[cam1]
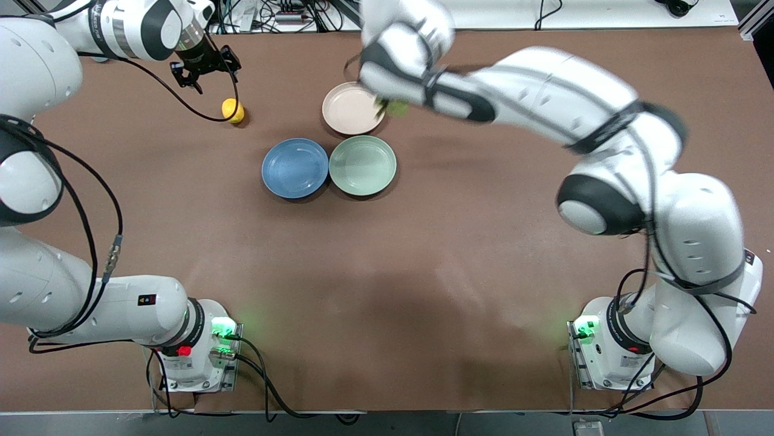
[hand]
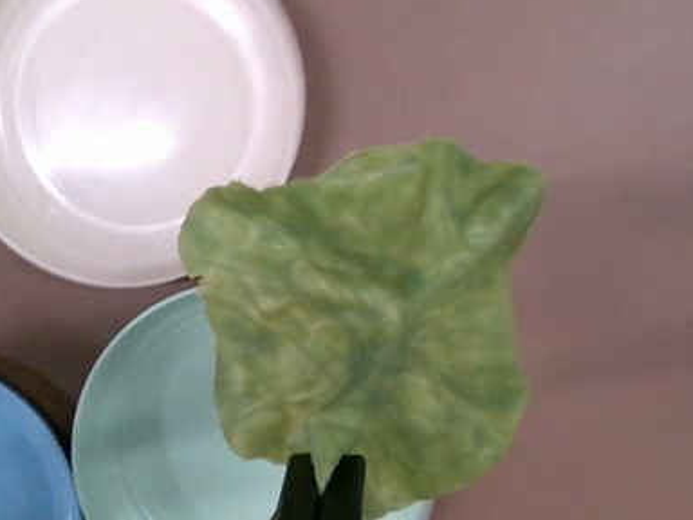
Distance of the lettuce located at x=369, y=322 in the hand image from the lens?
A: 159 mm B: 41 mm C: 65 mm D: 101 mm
A: 159 mm

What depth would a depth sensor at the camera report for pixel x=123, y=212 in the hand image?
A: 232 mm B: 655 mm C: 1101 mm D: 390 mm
D: 390 mm

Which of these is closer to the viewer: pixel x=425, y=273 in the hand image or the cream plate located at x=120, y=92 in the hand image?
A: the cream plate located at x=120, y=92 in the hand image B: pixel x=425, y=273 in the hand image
B: pixel x=425, y=273 in the hand image

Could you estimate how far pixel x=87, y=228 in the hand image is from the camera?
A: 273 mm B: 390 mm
B: 390 mm

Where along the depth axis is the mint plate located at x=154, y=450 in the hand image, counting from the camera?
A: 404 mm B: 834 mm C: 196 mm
A: 404 mm

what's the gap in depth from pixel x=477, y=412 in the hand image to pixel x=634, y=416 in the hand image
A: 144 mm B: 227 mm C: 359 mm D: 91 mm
B: 227 mm

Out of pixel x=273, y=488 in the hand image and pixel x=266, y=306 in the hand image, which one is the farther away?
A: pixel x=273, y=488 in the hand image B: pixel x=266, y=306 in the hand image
A: pixel x=273, y=488 in the hand image

